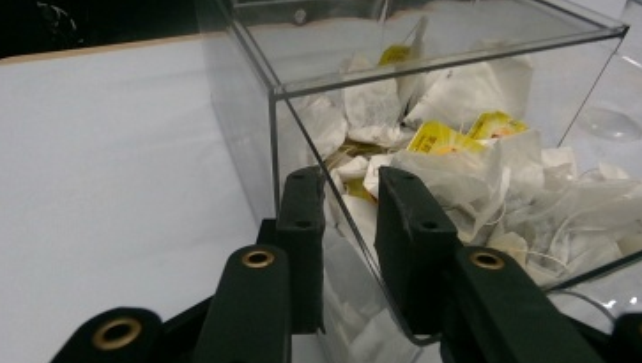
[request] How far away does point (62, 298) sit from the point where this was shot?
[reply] 18.5 centimeters.
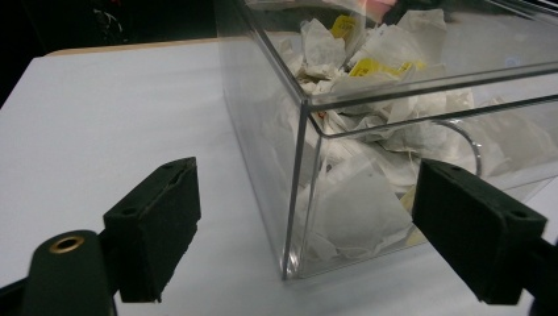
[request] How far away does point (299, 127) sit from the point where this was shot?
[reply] 8.0 centimeters.
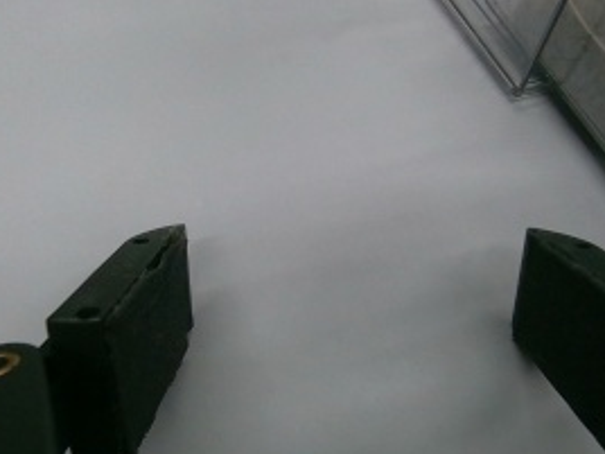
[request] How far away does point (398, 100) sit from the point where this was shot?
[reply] 14.0 centimeters.
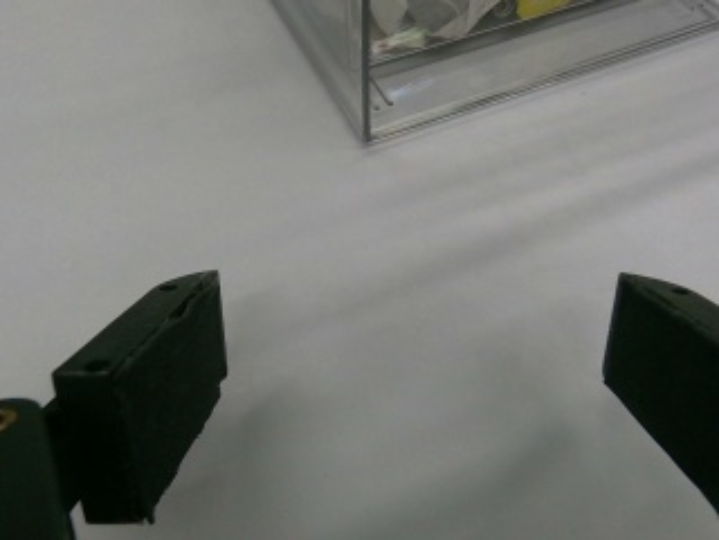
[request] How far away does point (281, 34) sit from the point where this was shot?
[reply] 18.4 centimeters.
